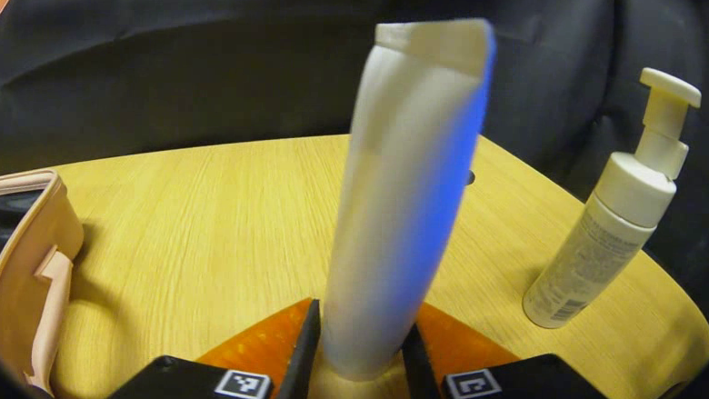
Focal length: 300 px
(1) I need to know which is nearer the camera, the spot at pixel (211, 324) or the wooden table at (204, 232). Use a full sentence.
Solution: In this photo, of the spot at pixel (211, 324) and the wooden table at (204, 232), the one closer to the camera is the spot at pixel (211, 324).
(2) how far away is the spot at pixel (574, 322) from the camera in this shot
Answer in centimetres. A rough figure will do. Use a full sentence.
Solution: From where the picture was taken, the spot at pixel (574, 322) is about 14 centimetres away.
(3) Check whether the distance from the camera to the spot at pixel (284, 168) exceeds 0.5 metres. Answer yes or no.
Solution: no
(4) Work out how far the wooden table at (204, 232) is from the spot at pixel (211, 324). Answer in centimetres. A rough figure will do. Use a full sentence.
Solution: distance from the wooden table at (204, 232) to the spot at pixel (211, 324) is roughly 9 centimetres
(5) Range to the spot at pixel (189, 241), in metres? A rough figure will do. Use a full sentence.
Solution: The spot at pixel (189, 241) appears at a camera distance of 0.20 metres.
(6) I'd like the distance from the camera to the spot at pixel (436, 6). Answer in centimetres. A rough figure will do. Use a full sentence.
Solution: The estimated depth of the spot at pixel (436, 6) from the camera is 29 centimetres.
